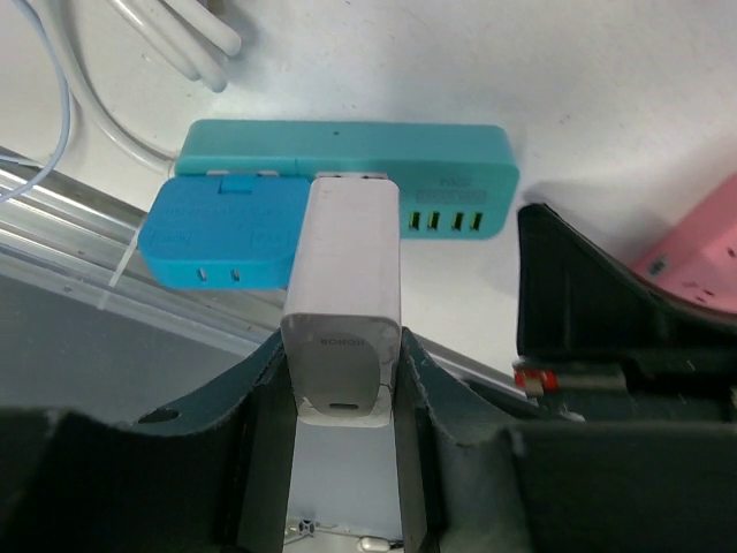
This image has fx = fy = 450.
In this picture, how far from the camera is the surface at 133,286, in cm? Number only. 30.5
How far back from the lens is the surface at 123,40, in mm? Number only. 190
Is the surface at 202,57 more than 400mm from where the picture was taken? no
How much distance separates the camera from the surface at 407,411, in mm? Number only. 101
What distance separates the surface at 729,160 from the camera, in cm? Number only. 24.0
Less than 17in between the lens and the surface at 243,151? yes
